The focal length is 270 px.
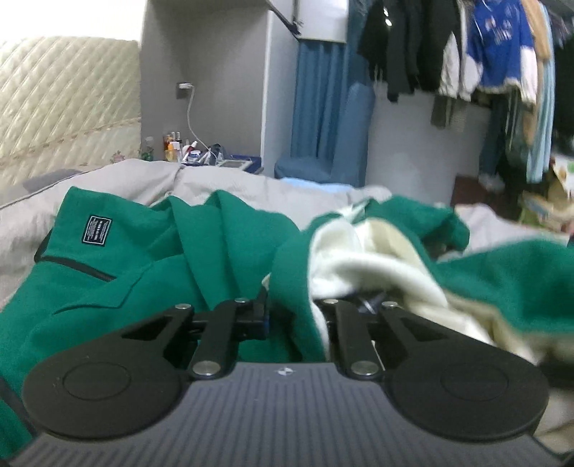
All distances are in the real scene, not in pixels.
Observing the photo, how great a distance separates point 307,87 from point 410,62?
110.3cm

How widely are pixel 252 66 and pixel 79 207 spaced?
3.903 feet

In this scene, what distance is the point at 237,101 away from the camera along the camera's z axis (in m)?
1.289

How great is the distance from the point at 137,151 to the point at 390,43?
1.338 metres

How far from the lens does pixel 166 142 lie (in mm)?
1185

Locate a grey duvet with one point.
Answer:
(222,187)

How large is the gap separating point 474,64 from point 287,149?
150.8cm

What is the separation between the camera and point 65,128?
1.959ft

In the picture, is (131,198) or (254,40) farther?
(254,40)

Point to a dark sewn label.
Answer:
(97, 231)

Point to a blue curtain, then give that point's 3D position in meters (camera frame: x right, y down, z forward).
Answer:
(319,108), at (0.274, -0.983, 2.037)

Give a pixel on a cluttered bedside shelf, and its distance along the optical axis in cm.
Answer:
[194,151], 135.1 cm

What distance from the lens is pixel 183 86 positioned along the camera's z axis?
1.216 m

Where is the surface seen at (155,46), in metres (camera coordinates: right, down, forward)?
(-0.605, -0.844, 0.926)

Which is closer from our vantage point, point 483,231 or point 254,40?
point 483,231

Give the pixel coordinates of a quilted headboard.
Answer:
[68,101]

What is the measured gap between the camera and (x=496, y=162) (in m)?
1.750

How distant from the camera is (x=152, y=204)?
1.775 feet

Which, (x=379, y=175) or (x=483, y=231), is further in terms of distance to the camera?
(x=379, y=175)

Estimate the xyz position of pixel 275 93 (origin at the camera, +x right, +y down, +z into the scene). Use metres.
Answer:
(-0.063, -0.779, 1.418)

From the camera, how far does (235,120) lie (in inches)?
52.71

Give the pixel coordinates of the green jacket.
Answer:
[151,273]

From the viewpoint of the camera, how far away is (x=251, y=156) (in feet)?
4.557
